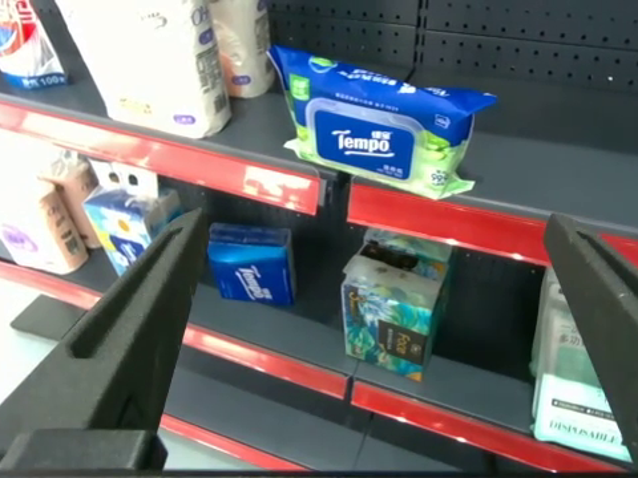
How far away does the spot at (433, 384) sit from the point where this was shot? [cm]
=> about 64 centimeters
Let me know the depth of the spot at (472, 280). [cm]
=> about 78 centimeters
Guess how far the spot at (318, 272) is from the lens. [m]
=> about 0.79 meters
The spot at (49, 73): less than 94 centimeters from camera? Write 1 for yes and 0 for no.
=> 1
